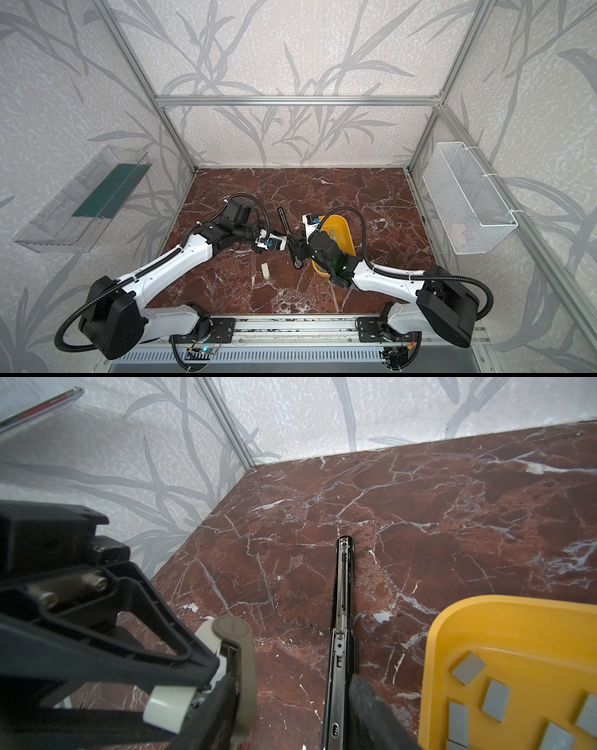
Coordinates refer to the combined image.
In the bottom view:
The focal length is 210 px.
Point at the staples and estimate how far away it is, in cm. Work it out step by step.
Location: (468, 668)
Edges: (458, 679), (479, 658)
Apparent size = sqrt((479 - 458)^2 + (679 - 658)^2) = 30 px
Actual size ≈ 2.7 cm
Depth = focal length * actual size / apparent size = 210 * 2.7 / 30 = 18.9 cm
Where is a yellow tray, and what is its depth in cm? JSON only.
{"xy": [484, 615], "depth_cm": 17.4}
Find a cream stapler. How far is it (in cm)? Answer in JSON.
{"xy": [230, 632], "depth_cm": 12.9}
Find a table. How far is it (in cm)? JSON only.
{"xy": [453, 506], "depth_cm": 30.8}
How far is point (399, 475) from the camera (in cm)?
39.4
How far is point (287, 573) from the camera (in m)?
0.361
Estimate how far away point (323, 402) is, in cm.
50.3
